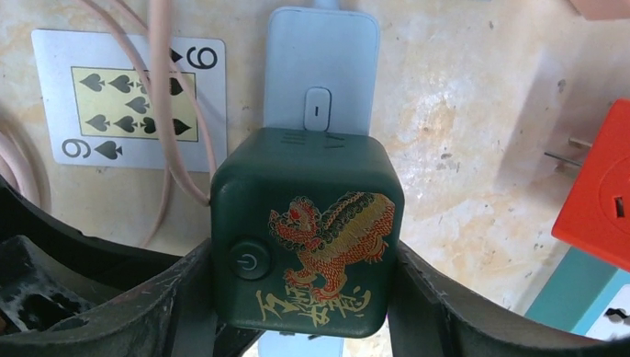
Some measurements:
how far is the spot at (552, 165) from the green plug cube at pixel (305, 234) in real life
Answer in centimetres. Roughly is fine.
Approximately 15 centimeters
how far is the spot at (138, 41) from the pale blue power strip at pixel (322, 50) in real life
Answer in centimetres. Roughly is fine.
Approximately 9 centimeters
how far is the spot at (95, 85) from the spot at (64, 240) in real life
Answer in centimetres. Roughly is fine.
Approximately 8 centimeters
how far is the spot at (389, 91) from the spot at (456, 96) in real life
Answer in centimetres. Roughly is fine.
Approximately 3 centimeters
